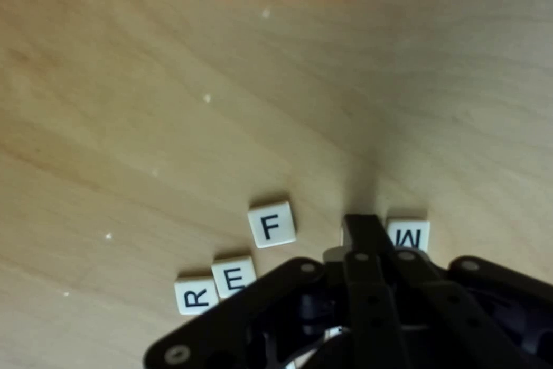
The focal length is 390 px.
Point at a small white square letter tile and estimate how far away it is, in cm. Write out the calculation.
Pixel: (194, 288)
Edge pixels: (176, 298), (216, 291)
Size in the image = sqrt((216 - 176)**2 + (298 - 291)**2) = 41 px
Actual size ~ 1.9 cm
Distance = focal length * actual size / size in the image = 390 * 1.9 / 41 = 18.1 cm
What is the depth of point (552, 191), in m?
0.17
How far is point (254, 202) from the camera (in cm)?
17.2
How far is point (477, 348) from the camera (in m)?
0.08
